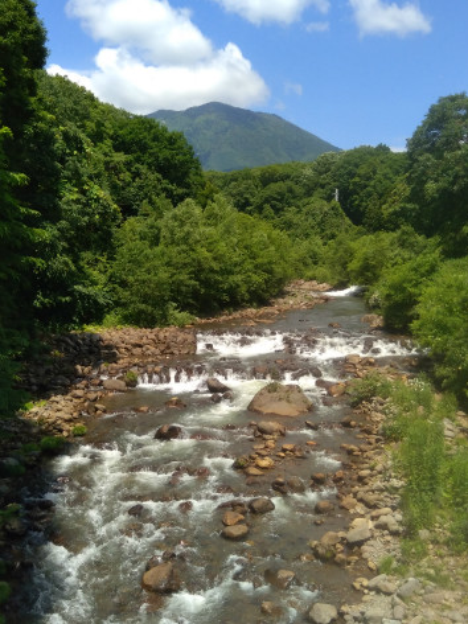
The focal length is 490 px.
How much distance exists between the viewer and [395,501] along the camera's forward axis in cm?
1042

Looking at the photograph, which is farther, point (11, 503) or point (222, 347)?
point (222, 347)

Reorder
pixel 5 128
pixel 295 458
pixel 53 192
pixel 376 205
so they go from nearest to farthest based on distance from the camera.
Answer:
pixel 5 128
pixel 295 458
pixel 53 192
pixel 376 205

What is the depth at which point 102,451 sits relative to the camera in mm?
13367

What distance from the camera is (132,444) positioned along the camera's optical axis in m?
13.7

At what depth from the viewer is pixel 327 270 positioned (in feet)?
165

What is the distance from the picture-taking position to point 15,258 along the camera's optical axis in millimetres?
11297

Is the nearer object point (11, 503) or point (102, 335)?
point (11, 503)

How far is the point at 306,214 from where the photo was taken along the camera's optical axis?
7192 cm

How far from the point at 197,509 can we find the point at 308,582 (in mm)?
2998

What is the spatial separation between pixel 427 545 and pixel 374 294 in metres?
25.2

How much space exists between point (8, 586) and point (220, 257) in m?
24.7

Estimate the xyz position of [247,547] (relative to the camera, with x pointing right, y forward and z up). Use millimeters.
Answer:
(269, 9549, -4479)

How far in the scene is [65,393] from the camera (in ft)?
55.8

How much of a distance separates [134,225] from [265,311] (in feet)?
35.1

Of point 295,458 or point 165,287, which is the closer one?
point 295,458

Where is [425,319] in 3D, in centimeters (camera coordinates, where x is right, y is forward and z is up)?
(685, 1738, -24)

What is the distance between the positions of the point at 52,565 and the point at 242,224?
32.7 meters

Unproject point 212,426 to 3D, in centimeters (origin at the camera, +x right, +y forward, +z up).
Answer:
(-66, 1501, -344)

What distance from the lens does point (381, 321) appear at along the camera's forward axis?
93.3 feet

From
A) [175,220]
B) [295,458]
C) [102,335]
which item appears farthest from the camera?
[175,220]

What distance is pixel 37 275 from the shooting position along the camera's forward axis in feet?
65.0

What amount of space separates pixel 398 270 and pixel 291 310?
11292 millimetres
